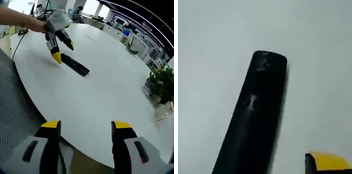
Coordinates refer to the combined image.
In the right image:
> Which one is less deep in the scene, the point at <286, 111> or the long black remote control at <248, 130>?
long black remote control at <248, 130>
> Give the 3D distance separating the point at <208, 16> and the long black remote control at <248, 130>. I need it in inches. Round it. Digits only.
7
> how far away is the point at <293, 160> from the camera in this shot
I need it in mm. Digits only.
146
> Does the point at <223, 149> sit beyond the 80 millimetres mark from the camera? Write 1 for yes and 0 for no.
1
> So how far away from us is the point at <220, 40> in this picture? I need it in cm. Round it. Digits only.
22
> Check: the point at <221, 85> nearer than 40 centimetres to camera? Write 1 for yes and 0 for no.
1
